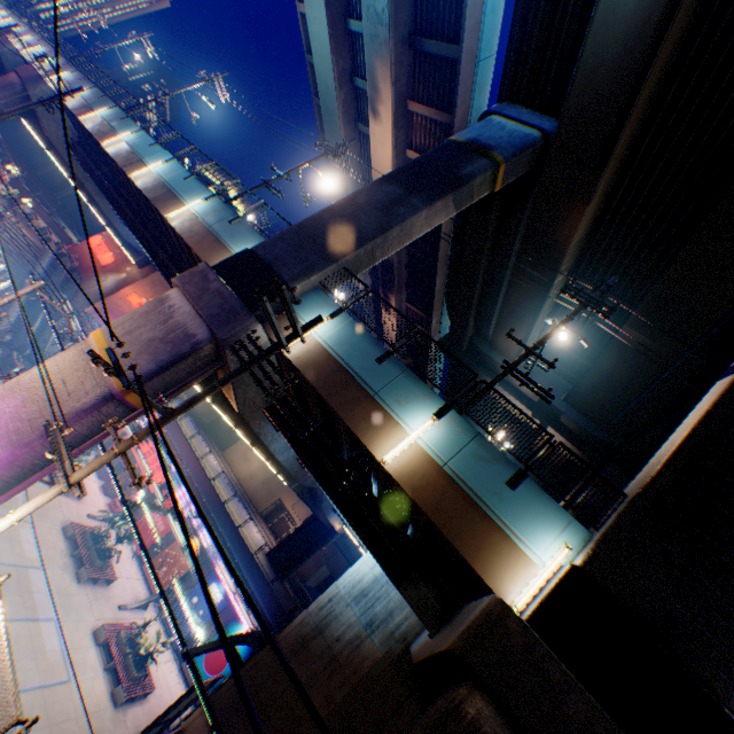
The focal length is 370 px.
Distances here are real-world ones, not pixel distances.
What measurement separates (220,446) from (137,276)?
27833mm

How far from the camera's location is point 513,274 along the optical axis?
22.3 meters

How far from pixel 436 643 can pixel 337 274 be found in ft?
37.3

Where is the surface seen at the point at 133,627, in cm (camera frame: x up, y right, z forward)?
(-1565, -1400, 2202)

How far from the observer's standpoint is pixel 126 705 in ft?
61.3

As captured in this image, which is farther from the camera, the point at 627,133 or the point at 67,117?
the point at 67,117

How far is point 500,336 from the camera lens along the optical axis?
1052 inches

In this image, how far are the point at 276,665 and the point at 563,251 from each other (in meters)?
22.8

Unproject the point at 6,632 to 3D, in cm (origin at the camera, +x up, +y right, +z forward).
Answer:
(-444, -603, 614)

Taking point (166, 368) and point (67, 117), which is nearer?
point (166, 368)

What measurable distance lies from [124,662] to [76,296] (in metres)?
35.6

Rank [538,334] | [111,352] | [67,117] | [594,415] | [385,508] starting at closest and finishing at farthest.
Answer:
[111,352]
[385,508]
[594,415]
[538,334]
[67,117]

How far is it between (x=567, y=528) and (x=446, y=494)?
275cm

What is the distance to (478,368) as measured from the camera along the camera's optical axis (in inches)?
1142

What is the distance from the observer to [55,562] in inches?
814

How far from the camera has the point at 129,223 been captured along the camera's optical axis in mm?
23016

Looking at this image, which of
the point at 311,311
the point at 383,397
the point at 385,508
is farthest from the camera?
the point at 311,311

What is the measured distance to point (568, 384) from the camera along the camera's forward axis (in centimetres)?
2595

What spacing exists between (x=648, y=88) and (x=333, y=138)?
19.7m

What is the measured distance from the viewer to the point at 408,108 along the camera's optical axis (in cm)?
2136

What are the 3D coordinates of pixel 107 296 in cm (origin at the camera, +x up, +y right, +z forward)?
(751, -2765, 3906)

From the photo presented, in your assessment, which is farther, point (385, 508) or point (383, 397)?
point (385, 508)

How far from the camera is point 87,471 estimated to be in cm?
696
